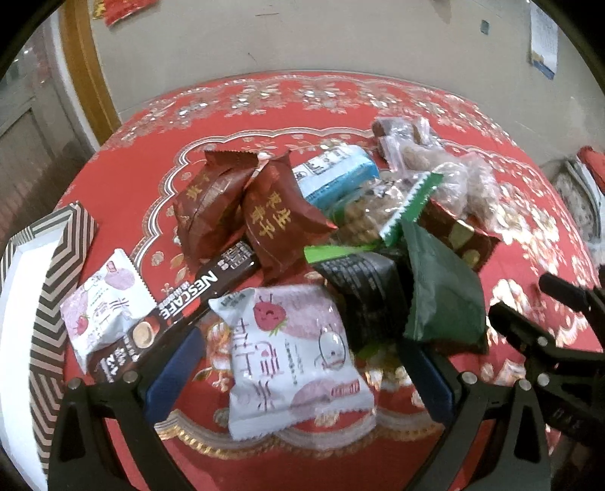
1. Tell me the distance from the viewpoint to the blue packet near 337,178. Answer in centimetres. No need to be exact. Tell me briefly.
Roughly 14 cm.
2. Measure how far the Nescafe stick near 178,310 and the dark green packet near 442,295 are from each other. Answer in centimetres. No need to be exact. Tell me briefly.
Close to 13 cm.
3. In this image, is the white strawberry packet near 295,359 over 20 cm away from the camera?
no
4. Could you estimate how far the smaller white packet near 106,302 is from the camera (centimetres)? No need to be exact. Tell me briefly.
Approximately 10 cm.
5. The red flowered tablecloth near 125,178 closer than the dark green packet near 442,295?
no
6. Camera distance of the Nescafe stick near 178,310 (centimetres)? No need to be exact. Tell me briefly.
11 cm from the camera.
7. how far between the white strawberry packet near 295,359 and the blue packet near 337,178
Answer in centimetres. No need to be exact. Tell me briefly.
Somewhere around 11 cm.
